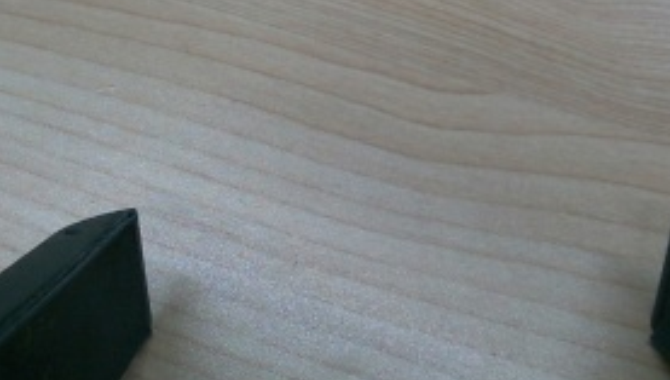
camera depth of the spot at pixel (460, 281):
10.1 centimetres
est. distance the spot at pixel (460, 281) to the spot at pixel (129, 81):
8.8 centimetres
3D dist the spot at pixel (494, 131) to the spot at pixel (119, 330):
8.4 centimetres
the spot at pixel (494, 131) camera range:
11.5 centimetres
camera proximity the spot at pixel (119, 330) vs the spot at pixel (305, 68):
the spot at pixel (119, 330)
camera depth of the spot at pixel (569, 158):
11.2 centimetres
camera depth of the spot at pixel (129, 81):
12.5 centimetres
